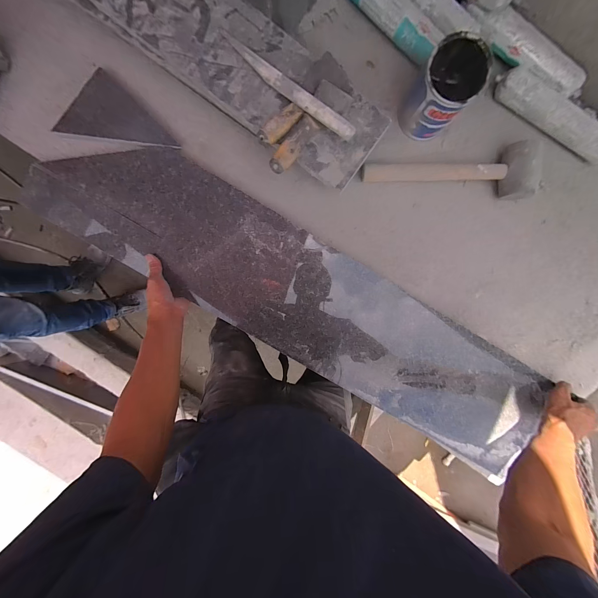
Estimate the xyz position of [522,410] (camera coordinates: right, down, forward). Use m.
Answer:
(0.520, 0.258, 0.592)

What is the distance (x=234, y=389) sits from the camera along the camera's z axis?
579mm

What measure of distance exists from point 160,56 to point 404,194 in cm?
51.3

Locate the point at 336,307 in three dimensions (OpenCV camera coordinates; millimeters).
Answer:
(82, 18, 559)

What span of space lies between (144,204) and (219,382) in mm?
422

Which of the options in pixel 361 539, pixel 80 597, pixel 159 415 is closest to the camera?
pixel 80 597

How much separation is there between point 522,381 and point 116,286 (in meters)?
1.749

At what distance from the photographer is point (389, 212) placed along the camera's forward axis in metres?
0.537

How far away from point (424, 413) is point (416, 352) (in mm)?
154

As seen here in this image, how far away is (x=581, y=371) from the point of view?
0.594 metres

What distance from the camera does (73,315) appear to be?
1088 mm

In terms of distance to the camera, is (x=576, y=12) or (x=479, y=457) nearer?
(x=576, y=12)

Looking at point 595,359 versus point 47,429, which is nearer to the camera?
point 595,359

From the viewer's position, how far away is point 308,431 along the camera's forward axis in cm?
34.1

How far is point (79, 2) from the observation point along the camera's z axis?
0.446 m

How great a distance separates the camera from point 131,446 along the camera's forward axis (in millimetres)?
338

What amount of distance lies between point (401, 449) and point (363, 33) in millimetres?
1824

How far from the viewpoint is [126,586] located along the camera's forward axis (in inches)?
5.67

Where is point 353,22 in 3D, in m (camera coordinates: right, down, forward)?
(0.104, -0.528, 0.485)

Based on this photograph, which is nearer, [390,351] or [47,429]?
[390,351]

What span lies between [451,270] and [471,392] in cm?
28.4

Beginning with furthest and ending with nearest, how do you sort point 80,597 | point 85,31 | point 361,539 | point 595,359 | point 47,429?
1. point 47,429
2. point 595,359
3. point 85,31
4. point 361,539
5. point 80,597

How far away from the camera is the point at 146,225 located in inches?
21.21
